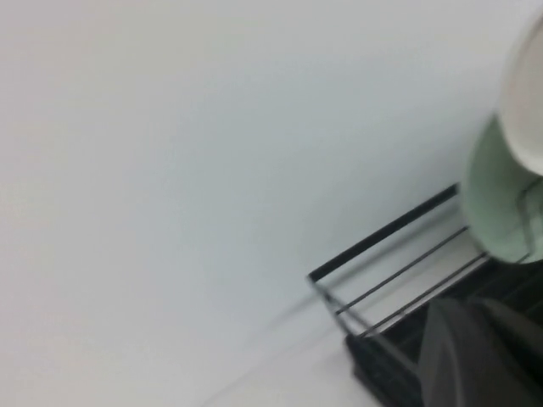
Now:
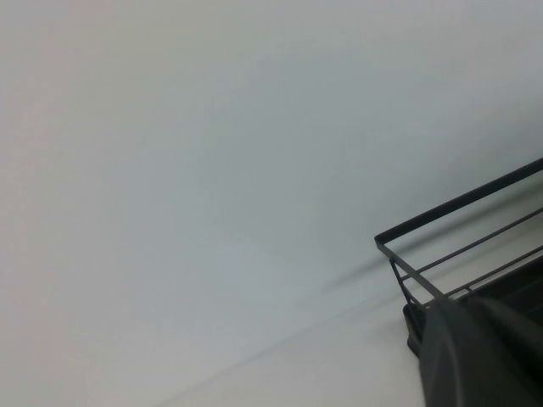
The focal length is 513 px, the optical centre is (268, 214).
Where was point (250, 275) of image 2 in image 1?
[190, 325]
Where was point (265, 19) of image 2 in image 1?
[181, 76]
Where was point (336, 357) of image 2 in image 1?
[283, 396]
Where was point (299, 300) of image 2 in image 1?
[242, 343]
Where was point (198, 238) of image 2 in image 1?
[134, 294]
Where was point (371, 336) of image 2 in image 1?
[315, 370]
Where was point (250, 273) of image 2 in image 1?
[190, 322]
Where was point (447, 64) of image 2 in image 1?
[358, 105]
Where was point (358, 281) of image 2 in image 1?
[298, 316]
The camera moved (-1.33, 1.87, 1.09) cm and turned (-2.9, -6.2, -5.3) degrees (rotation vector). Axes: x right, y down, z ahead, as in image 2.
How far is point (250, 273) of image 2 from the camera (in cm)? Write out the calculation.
Same point in image 1: (190, 322)
Lens distortion: small
Corrected for the turn = (190, 322) rotated by (2.9, 6.2, 5.3) degrees = (238, 289)
Shift in y = 289 − 273 = 16 px
Pixels from centre = 289 − 214 = 75 px
Depth = (focal length × move down − pixels from centre × move ahead) ÷ shift = (513 × 1.87 − 75 × 1.09) ÷ 16 = (959.31 − 81.75) ÷ 16 = 877.56 ÷ 16 = 54.8 cm
